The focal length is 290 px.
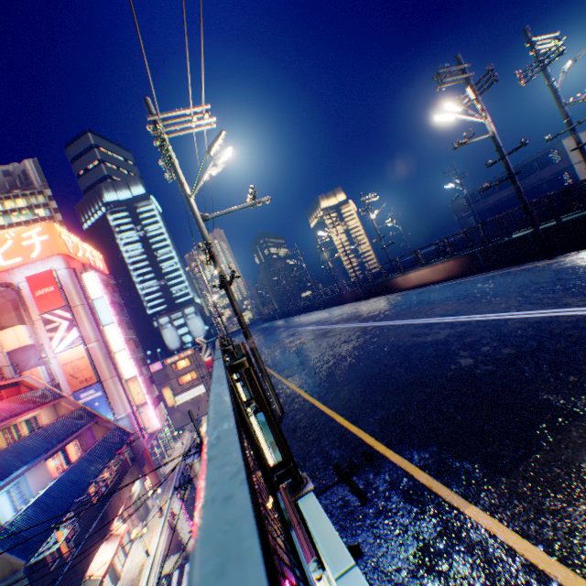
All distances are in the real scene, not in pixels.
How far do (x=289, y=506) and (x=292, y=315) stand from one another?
43.7 meters

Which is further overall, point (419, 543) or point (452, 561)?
point (419, 543)

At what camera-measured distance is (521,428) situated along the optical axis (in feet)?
13.0

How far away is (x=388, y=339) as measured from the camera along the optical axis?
1119cm

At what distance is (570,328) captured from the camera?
6.04 meters

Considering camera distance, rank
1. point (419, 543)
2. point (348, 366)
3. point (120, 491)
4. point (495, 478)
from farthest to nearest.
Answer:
point (120, 491)
point (348, 366)
point (495, 478)
point (419, 543)

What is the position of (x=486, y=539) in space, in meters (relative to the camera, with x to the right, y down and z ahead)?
(1.83, 2.33, 2.77)

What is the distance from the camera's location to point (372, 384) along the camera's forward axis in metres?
7.61

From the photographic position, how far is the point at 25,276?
32375mm

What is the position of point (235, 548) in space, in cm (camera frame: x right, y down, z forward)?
(-5, 24, 27)

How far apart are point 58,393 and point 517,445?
36.2 metres

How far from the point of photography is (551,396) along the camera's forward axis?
14.1 feet

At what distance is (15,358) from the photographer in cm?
3117

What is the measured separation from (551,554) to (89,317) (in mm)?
40308

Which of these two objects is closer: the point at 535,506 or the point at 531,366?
the point at 535,506

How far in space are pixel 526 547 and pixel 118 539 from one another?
2768 cm

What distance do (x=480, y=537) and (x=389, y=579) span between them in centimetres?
95

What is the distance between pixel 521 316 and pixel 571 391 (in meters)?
4.20

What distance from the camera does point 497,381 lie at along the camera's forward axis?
5.28 metres

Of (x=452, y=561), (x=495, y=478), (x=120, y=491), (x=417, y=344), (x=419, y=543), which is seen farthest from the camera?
(x=120, y=491)

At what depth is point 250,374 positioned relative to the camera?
2.41 m

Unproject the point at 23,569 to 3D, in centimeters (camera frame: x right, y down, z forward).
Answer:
(-1173, 1201, 1275)

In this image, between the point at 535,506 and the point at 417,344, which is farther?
the point at 417,344
